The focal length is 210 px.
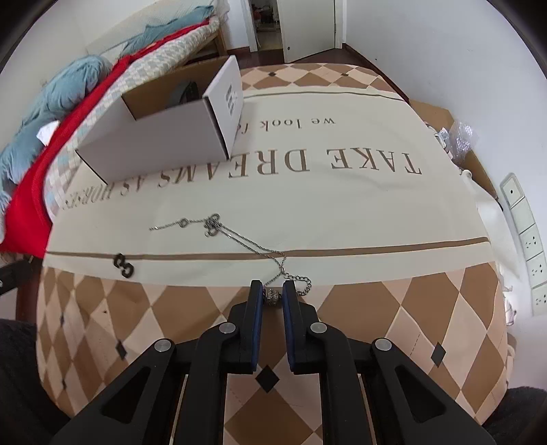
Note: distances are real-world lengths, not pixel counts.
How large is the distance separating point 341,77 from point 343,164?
0.695ft

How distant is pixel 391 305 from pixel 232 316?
10.3cm

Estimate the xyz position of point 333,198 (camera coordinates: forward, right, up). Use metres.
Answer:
(0.160, 0.048, 0.027)

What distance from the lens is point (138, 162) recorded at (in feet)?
0.602

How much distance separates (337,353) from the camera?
0.063 m

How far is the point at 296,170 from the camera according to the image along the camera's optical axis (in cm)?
17.6

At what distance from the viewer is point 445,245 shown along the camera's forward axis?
13.0cm

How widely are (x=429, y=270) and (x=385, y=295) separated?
1.76 inches

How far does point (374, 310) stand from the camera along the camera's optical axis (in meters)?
0.120

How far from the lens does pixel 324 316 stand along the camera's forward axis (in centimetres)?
12.4

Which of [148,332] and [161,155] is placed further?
[161,155]

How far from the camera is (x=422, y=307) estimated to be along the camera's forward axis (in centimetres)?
11.5

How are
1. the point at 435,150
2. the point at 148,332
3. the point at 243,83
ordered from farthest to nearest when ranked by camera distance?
1. the point at 243,83
2. the point at 435,150
3. the point at 148,332

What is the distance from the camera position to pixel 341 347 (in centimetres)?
6.6

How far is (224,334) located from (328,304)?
0.076m

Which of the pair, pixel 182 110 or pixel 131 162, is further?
pixel 131 162

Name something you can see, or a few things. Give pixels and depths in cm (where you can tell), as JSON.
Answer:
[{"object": "chain", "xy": [239, 240]}, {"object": "silver bead", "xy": [272, 297], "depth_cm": 13.1}]

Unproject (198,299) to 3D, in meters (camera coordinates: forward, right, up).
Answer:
(0.137, -0.052, -0.047)
